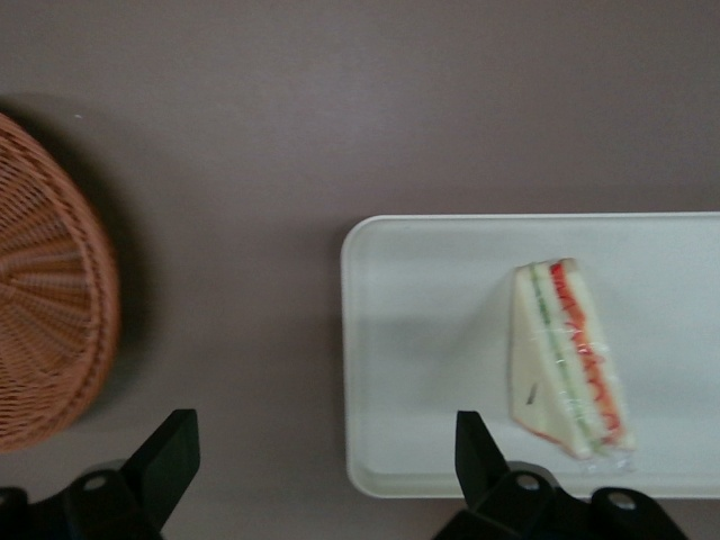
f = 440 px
Which is closer to the camera if you compare the reddish-brown wicker basket and the sandwich? Answer in a sentence.
When the reddish-brown wicker basket and the sandwich are compared by distance to the camera, the closer is the sandwich.
The sandwich, length end to end? Answer in a sentence.
At full length, the sandwich measures close to 5.8 inches.
Along the viewing direction, how far away is the cream tray? Answer in a sentence.
In camera coordinates, the cream tray has a depth of 14.9 inches.
